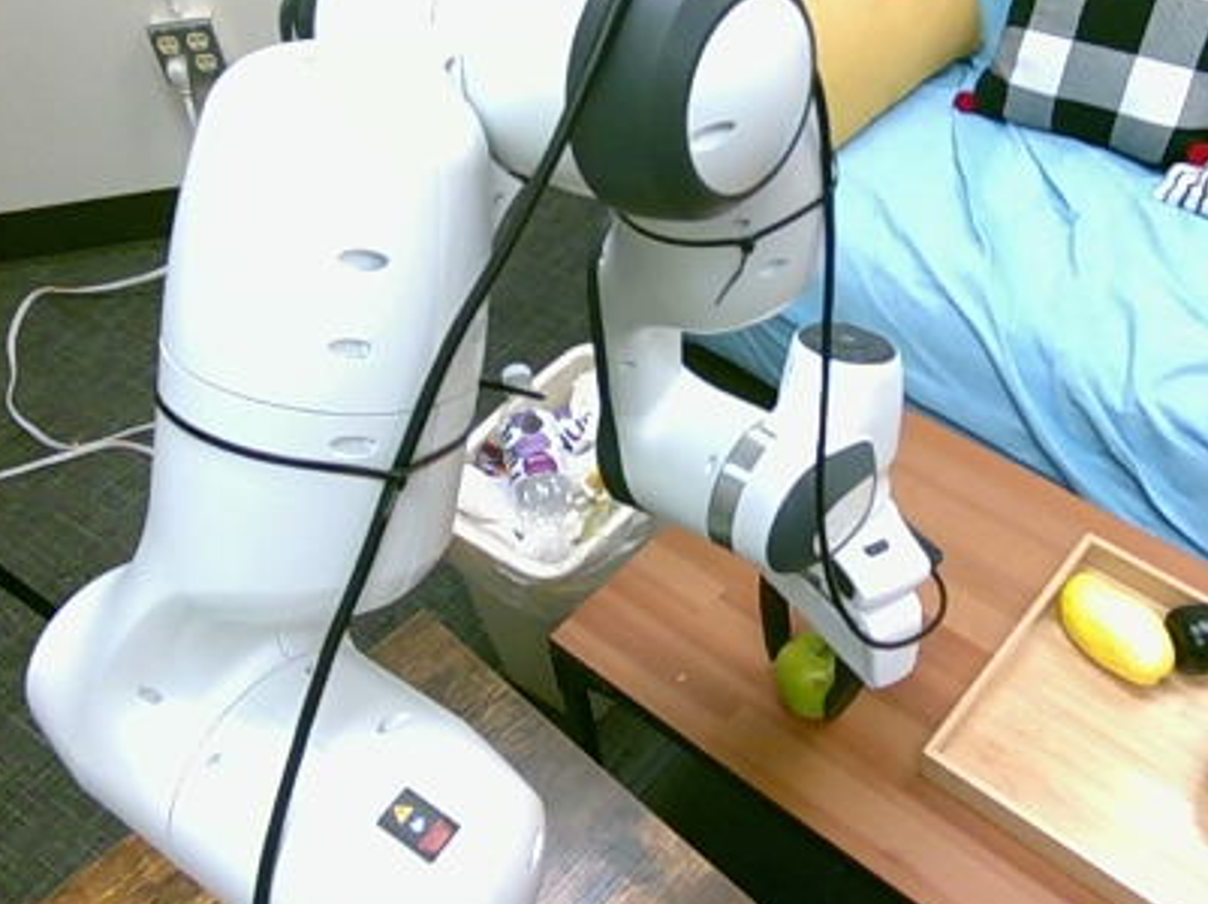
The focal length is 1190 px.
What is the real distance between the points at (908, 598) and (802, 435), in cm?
17.8
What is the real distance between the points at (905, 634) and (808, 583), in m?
0.093
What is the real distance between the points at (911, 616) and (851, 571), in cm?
6.2
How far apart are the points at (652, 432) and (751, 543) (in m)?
0.097
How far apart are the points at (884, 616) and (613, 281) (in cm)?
33.6
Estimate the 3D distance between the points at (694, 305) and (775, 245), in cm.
6.1
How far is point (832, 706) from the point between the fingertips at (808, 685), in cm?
5.3
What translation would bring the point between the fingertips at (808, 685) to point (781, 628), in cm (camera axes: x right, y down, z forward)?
-2.3, -4.8, 0.4
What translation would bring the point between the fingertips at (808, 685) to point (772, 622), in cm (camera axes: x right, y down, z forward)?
-3.1, -5.4, -0.1
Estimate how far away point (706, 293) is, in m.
0.589
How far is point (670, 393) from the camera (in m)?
0.779
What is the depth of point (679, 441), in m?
0.774
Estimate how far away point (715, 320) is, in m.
0.608
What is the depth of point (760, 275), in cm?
57.5
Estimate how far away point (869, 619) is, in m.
0.848
